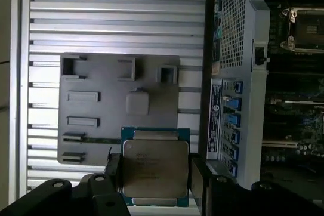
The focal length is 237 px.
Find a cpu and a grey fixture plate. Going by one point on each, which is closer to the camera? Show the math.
Cpu: pixel (155, 173), depth ~ 15.5 cm
Grey fixture plate: pixel (113, 105), depth ~ 43.2 cm
Depths: 15.5 < 43.2
Closer: cpu
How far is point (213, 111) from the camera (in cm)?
41.1
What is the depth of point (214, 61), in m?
0.39
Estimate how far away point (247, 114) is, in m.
0.26
